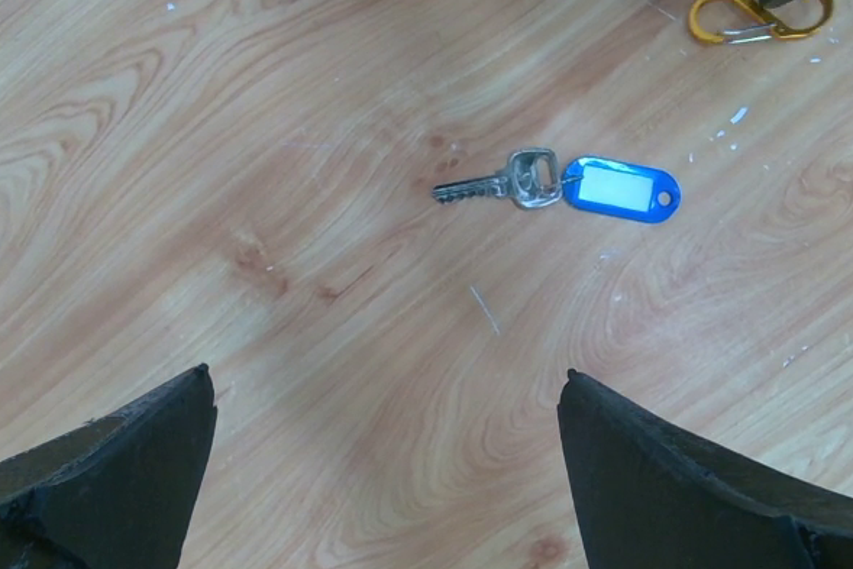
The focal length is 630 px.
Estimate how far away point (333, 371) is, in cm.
26.5
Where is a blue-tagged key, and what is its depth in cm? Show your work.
Position in the image: (630, 191)
Opposite edges: (562, 178), (680, 201)
Size in pixels = √((680 - 562)² + (201 - 178)²) = 120 px
Real size ≈ 5.0 cm
Distance = focal length × real size / size in pixels = 630 × 5.0 / 120 = 26.2 cm
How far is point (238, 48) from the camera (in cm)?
26.5
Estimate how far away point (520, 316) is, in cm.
26.2
